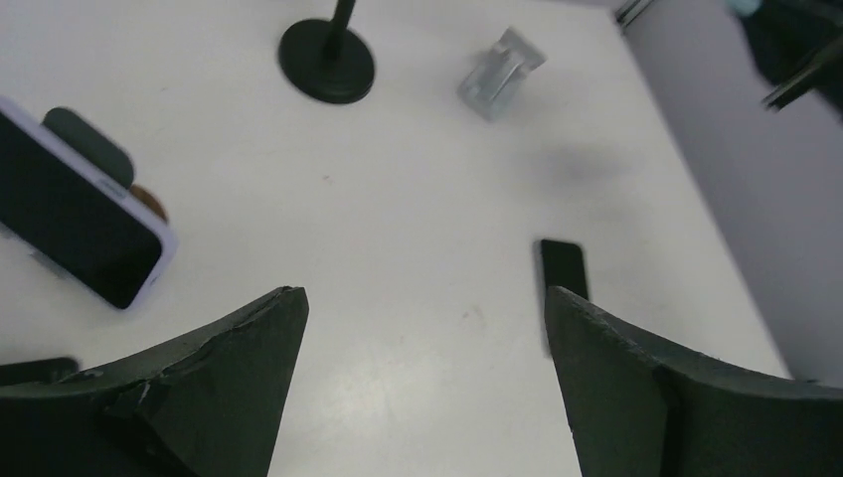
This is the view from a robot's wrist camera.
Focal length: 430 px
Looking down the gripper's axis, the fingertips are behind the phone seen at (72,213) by 10.7 cm.
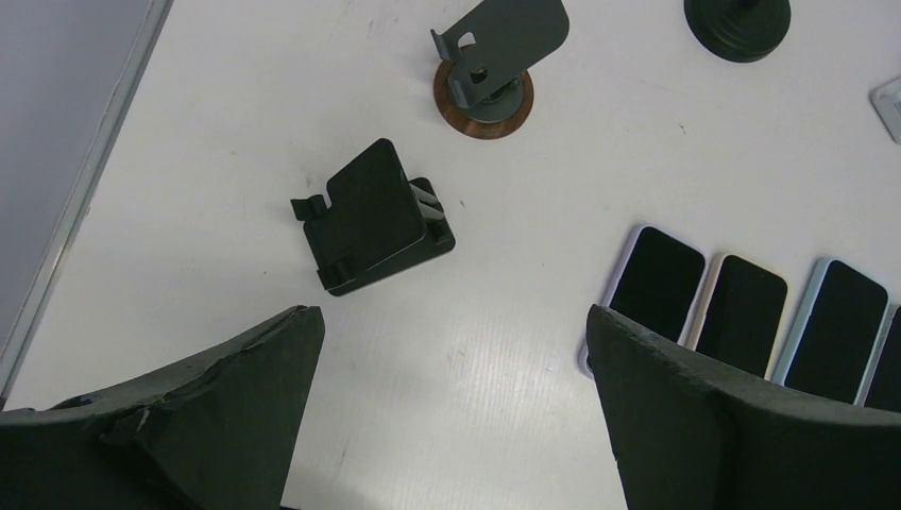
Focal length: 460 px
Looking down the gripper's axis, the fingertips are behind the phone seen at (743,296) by 16.3 cm.
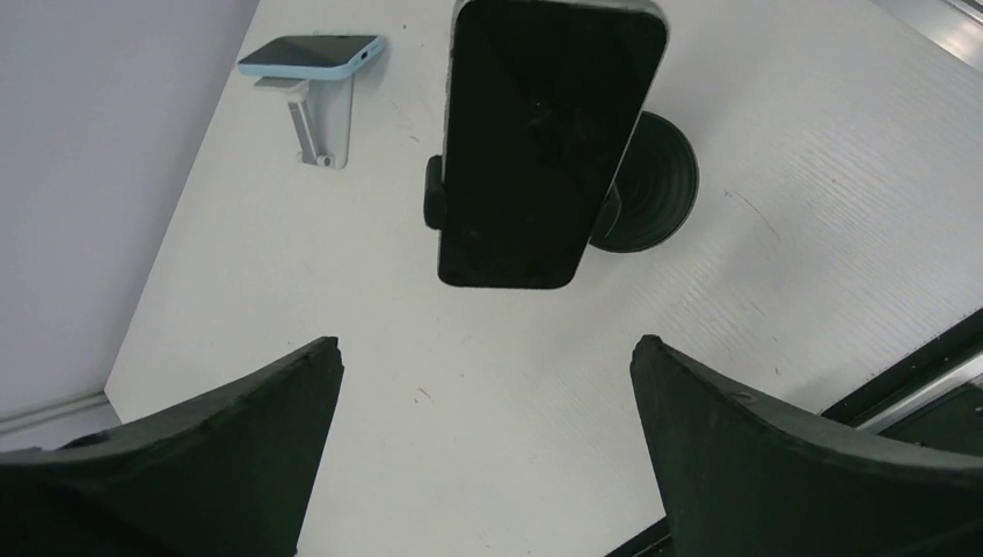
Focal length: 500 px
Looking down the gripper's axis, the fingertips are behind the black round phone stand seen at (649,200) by 21.6 cm.
